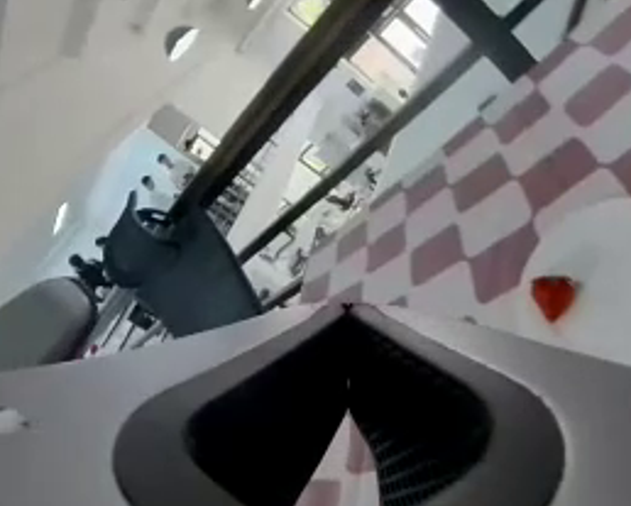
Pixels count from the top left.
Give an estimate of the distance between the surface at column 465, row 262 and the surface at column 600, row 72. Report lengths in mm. ~280mm
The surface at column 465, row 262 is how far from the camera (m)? ~0.411m
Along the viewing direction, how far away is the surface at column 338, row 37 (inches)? ~20.7in
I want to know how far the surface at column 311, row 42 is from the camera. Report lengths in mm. ~541mm
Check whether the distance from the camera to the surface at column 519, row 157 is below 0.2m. no
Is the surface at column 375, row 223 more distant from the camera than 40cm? yes
